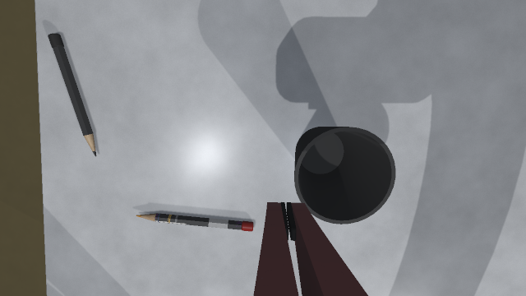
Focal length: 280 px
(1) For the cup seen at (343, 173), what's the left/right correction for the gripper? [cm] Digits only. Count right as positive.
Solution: 6.5
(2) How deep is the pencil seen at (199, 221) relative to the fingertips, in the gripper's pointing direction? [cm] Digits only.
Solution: 14.1
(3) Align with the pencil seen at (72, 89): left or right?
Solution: left
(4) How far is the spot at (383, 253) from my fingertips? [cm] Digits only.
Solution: 23.3
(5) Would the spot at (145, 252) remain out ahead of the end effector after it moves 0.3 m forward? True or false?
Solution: False
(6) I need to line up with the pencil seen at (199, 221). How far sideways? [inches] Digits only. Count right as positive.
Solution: -3.2
